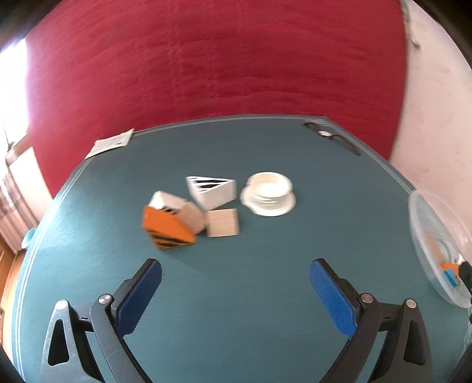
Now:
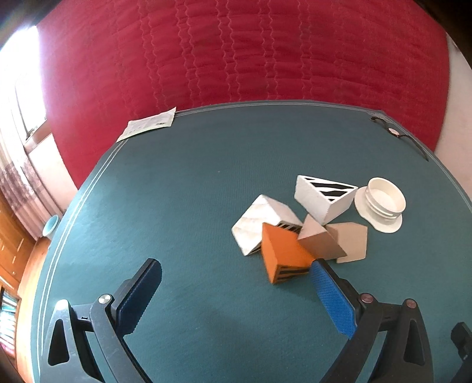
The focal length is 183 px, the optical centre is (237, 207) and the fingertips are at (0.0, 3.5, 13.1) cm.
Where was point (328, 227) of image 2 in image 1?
[206, 212]
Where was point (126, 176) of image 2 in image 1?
[88, 188]
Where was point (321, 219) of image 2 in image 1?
[204, 207]
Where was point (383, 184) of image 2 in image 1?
[268, 176]
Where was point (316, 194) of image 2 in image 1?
[192, 187]
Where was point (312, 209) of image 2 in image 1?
[196, 200]
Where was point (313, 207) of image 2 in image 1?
[197, 198]
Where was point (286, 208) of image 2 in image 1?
[179, 200]
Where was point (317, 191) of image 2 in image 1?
[193, 185]
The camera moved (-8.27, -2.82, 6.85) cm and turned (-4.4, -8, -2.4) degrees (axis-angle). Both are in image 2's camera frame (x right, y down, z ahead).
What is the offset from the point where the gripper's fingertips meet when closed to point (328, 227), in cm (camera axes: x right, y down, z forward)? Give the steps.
Match in image 1: (206, 212)
Lens distortion: too large to triangulate
Depth ≈ 13.8 cm
Right of the camera ≈ 7.6 cm
Down from the camera ≈ 1.7 cm
Offset = (right, down, depth) - fingertips = (7.6, 1.7, 13.8) - (0.0, 3.5, 13.1) = (7.6, -1.8, 0.7) cm
Between the fingers? no
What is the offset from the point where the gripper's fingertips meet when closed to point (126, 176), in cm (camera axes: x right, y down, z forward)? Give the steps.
Match in image 1: (88, 188)
Lens distortion: too large to triangulate
Depth ≈ 23.6 cm
Right of the camera ≈ -16.8 cm
Down from the camera ≈ -4.6 cm
Offset = (right, down, depth) - fingertips = (-16.8, -4.6, 23.6) - (0.0, 3.5, 13.1) = (-16.8, -8.1, 10.5) cm
Between the fingers? no
